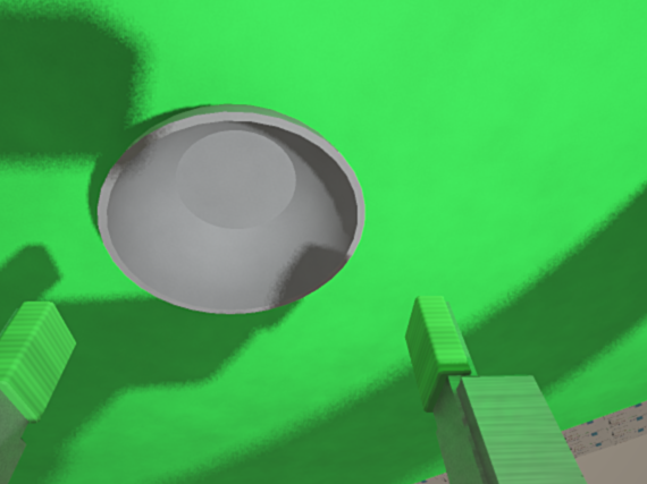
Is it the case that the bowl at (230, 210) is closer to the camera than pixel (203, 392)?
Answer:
yes
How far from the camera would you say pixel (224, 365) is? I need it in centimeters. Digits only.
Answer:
29.4
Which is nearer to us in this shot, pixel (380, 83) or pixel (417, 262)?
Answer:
pixel (380, 83)
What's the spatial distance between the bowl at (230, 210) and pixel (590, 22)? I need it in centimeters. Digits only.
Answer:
17.2
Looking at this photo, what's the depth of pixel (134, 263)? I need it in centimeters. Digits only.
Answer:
17.0
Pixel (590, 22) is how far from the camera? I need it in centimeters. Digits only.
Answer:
17.0
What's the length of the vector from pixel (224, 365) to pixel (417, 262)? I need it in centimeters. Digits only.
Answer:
15.5
